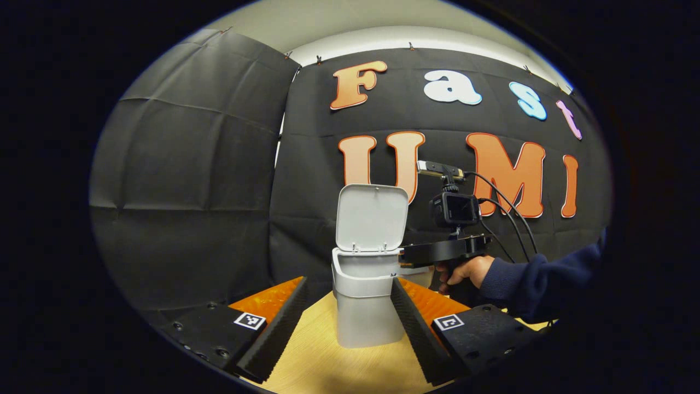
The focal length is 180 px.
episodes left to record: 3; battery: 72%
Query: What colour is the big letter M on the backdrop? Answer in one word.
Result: Orange
Query: Which of the spot at 255,238 and the lid at pixel 372,217 is the camera farther from?
Result: The spot at 255,238.
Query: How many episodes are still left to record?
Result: There are 3 episodes left to record.
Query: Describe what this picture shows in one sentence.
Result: A fisheye view shows a gripper's two jaws in front of a small pale bin with its lid open on a wooden table, with a person's hand holding a device with a camera on the right and colourful letters on a black backdrop behind.
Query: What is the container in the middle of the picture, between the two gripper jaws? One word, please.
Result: Bin
